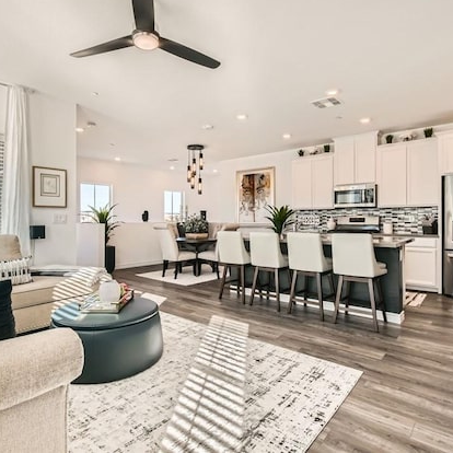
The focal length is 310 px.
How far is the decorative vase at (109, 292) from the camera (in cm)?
240.2
